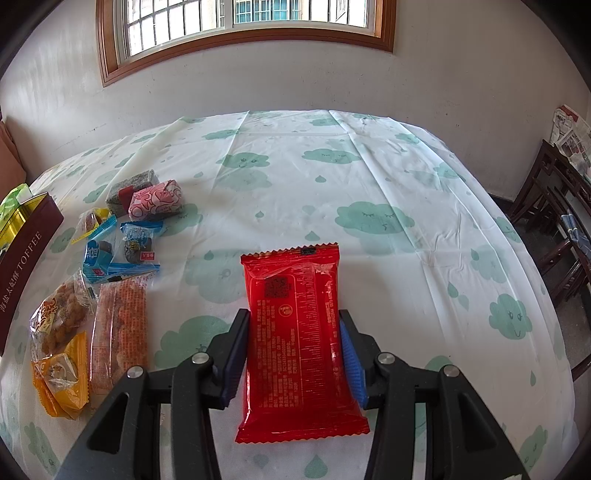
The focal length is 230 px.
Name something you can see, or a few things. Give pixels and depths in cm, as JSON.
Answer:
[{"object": "red pack", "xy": [295, 325], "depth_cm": 10.8}]

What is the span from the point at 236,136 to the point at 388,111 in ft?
3.25

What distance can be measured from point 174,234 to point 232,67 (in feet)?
3.44

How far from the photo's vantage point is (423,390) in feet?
0.20

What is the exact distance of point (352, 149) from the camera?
0.28 meters

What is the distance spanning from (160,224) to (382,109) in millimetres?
1159

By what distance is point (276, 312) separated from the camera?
0.371 ft

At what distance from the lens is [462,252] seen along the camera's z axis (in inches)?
6.39

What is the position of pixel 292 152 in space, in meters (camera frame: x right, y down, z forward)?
(0.001, -0.130, 0.267)

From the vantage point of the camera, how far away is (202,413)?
50 millimetres

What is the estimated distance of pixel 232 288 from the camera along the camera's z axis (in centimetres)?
14.2

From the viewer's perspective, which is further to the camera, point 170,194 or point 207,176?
point 207,176

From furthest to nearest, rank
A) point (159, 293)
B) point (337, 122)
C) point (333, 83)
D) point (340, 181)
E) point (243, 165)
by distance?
point (333, 83), point (337, 122), point (243, 165), point (340, 181), point (159, 293)

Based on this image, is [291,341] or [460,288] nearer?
[291,341]

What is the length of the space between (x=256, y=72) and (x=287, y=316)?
1.12 m

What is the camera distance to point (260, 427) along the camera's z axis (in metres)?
0.08

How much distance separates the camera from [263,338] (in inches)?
4.12

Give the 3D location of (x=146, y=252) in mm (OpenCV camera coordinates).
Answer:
(-111, -3, 148)
